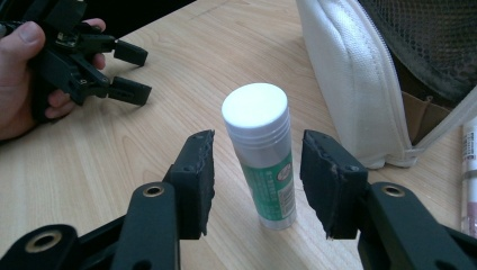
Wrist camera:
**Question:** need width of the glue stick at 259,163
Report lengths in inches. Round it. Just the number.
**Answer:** 1

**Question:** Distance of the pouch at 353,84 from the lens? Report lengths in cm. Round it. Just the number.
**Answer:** 12

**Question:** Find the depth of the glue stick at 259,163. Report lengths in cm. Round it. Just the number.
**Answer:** 10

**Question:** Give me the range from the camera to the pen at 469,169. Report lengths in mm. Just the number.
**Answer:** 148

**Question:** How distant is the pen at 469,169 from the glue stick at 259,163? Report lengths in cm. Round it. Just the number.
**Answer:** 14

